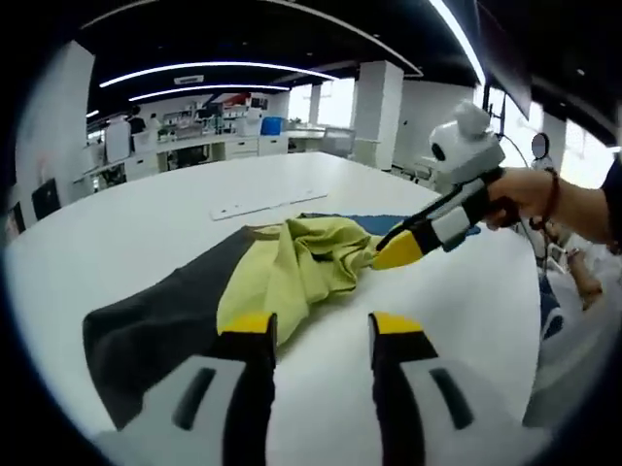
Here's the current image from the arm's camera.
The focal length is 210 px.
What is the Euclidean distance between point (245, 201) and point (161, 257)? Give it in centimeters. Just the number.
24.9
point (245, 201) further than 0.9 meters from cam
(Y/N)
N
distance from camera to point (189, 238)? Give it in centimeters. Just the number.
31.0
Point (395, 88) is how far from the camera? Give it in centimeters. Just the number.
362.8
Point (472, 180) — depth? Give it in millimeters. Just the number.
156
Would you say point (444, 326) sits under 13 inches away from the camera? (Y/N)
Y
